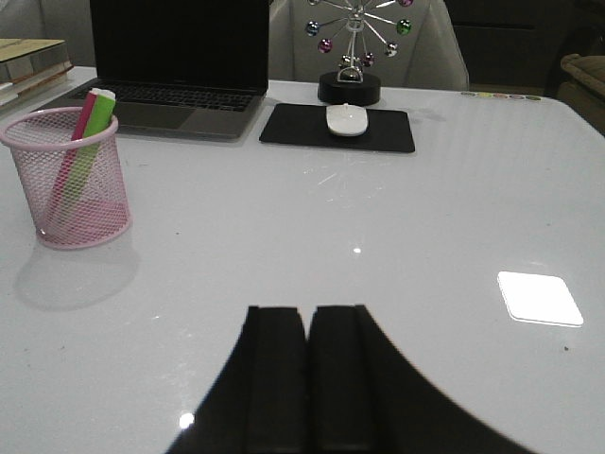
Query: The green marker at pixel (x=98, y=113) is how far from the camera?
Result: It's 40.1 cm away.
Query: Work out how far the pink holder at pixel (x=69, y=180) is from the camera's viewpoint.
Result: About 37.9 cm.
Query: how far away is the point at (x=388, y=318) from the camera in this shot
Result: 34.8 cm.
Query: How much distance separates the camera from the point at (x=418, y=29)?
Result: Roughly 94.4 cm.
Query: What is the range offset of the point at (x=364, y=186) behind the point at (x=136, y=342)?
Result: It's 20.4 cm farther away.
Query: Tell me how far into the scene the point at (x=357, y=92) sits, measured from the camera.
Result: Approximately 75.0 cm.
